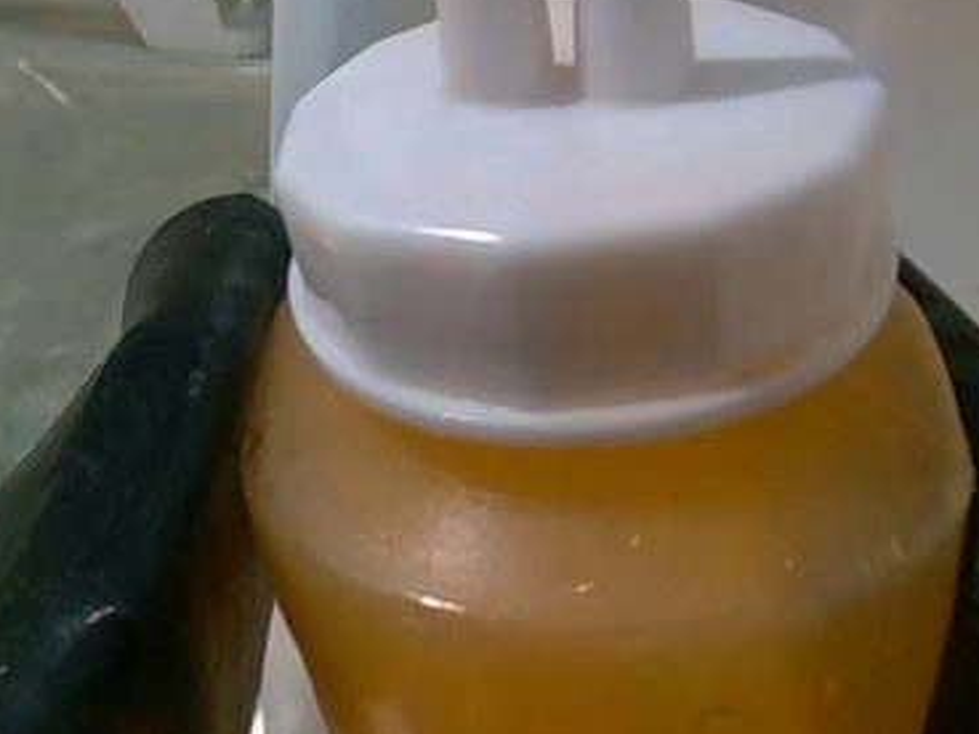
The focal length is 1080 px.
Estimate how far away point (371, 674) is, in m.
0.06
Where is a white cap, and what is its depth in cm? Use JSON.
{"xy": [589, 216], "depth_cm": 5.3}
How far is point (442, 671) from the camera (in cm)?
5.8
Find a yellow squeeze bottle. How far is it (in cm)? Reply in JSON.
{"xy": [607, 469], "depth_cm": 5.7}
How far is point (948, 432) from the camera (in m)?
0.06
